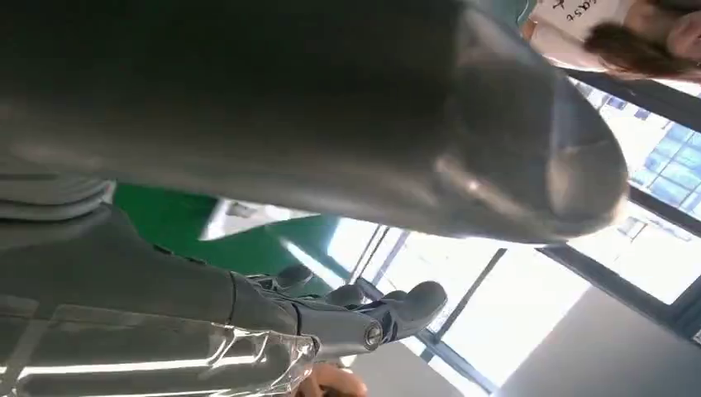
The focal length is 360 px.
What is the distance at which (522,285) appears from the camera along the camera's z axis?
282.2cm

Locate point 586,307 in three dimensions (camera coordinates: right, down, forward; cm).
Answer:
(171.3, 77.2, 257.6)

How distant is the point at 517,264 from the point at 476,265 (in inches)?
12.84

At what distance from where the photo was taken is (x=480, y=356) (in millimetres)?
2999

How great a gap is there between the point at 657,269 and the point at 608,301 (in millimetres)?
372

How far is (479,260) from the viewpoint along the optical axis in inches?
118.54

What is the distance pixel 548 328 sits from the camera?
2715mm

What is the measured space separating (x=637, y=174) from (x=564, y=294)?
99.9 cm

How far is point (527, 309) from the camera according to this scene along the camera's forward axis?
2.803 metres

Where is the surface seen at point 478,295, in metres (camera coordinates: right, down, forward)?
(1.074, 0.798, 3.009)

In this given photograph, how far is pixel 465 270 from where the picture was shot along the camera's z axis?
10.076 ft

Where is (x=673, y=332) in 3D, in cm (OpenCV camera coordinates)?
(210.8, 85.6, 231.9)

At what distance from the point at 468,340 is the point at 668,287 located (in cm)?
144.5

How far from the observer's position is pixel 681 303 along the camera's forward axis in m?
2.288

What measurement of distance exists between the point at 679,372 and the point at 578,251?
3.027 feet

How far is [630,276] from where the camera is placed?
2.452 meters

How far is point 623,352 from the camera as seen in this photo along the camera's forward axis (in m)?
2.448

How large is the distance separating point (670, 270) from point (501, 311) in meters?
1.143
